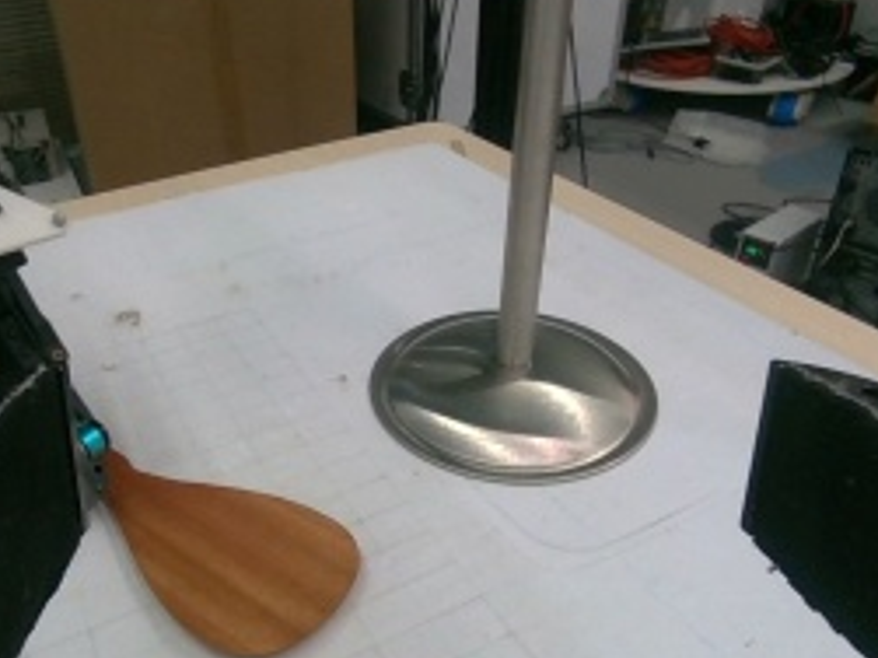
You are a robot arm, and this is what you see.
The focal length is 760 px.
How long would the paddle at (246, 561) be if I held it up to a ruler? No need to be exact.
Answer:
Roughly 9 cm.
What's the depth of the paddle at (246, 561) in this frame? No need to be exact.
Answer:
Roughly 30 cm.
